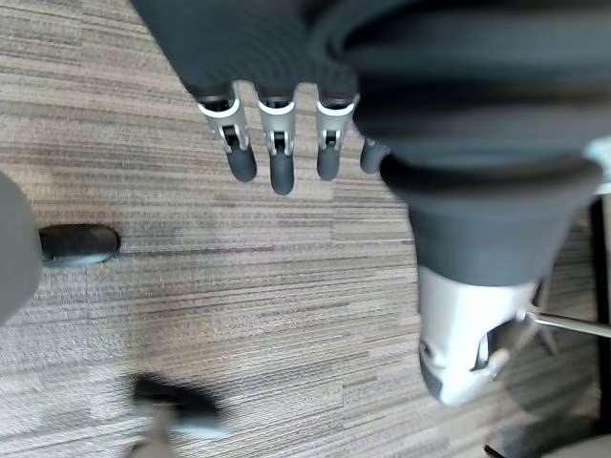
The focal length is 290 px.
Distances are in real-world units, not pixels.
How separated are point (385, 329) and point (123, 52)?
797 millimetres

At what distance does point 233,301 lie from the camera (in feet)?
1.92

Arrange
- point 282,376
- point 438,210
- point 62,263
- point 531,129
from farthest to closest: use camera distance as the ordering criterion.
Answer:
point 282,376 → point 62,263 → point 438,210 → point 531,129

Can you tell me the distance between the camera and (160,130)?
1.780ft

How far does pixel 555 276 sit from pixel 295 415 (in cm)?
96.7

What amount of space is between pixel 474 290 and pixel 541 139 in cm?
7.7

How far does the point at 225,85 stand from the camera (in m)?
0.08

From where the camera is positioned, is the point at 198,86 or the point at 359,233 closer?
the point at 198,86

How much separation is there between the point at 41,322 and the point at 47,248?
122 millimetres

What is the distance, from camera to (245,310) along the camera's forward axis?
594 millimetres

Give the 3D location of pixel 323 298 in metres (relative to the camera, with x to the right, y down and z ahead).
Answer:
(0.019, 0.141, 0.663)

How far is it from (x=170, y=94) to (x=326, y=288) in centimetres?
50.6

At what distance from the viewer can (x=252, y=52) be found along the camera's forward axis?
0.06 m

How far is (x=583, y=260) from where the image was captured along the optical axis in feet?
3.48

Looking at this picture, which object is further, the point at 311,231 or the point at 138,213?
the point at 311,231

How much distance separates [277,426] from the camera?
61.3 cm

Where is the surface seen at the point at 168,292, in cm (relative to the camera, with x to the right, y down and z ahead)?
(-27.3, 10.4, 53.9)

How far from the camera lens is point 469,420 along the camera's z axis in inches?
32.32

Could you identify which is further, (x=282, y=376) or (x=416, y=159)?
(x=282, y=376)

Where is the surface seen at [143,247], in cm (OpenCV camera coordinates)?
(-31.2, 2.0, 52.6)

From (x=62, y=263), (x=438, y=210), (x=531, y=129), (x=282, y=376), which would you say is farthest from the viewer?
(x=282, y=376)

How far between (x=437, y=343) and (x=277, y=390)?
0.54 m

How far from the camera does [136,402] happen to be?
510 mm
